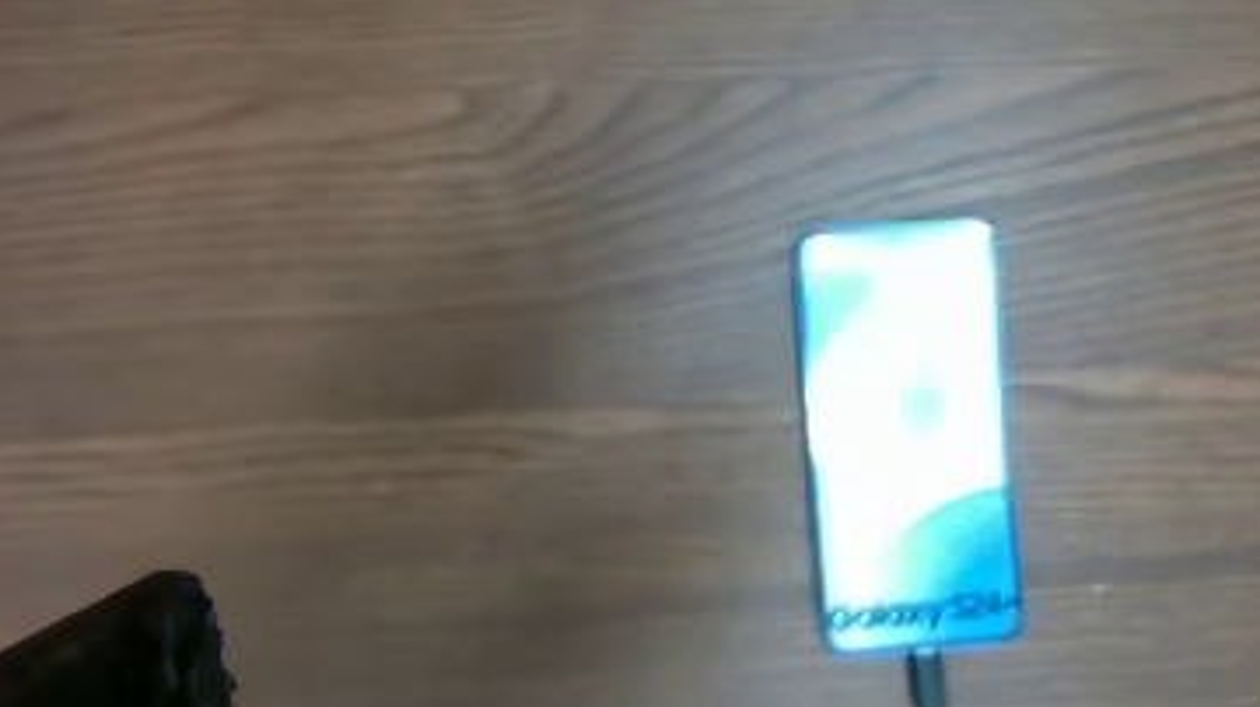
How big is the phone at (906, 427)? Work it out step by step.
True span ≈ 15.9 cm
Edge pixels: (891, 221), (922, 647)
Apparent span = √((922 − 891)² + (647 − 221)²) = 427 px
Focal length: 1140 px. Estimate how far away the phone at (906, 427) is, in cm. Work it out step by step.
Distance from the camera = focal length × true span ÷ apparent span = 1140 × 15.9 ÷ 427 = 42.4 cm
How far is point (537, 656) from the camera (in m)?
0.418
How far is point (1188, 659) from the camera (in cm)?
43.5
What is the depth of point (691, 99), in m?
0.446
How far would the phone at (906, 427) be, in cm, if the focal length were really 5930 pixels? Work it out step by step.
Distance from the camera = focal length × true span ÷ apparent span = 5930 × 15.9 ÷ 427 = 220.8 cm
